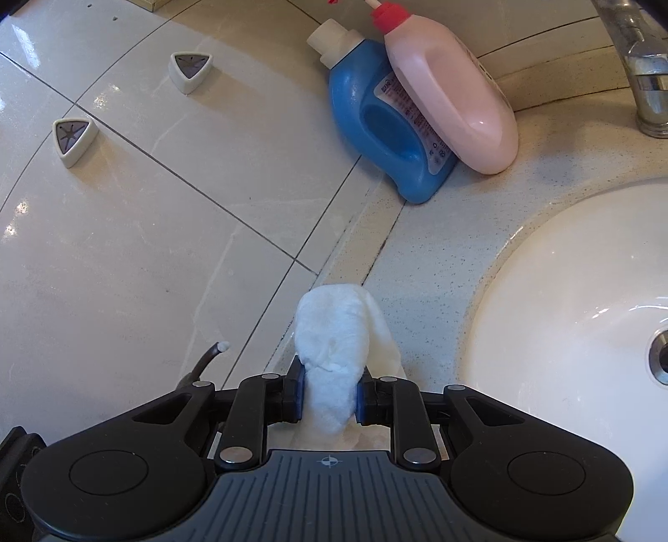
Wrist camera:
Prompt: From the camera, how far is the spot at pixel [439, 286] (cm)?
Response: 26.6cm

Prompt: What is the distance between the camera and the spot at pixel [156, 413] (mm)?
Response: 71mm

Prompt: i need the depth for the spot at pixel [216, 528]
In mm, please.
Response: 37mm

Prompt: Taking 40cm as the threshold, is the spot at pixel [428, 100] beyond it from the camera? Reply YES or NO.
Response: NO

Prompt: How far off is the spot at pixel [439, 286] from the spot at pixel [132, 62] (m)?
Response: 0.395m

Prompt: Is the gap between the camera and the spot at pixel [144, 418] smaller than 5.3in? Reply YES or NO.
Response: YES

